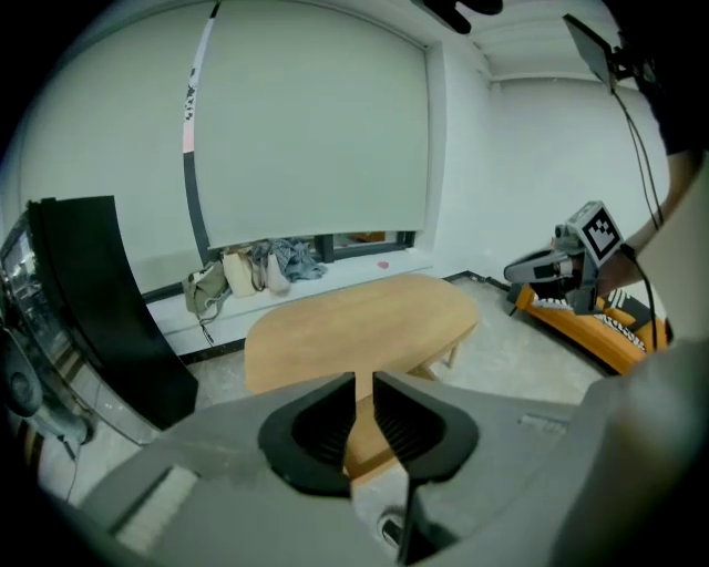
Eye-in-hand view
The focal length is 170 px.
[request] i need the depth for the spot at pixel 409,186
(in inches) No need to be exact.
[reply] 47 in
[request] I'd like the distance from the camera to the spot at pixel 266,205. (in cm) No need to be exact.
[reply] 88 cm
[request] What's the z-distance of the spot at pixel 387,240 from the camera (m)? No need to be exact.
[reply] 1.83 m
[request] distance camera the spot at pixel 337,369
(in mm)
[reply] 404 mm
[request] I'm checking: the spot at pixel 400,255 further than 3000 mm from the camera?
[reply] Nope
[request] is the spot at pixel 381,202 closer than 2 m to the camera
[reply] Yep
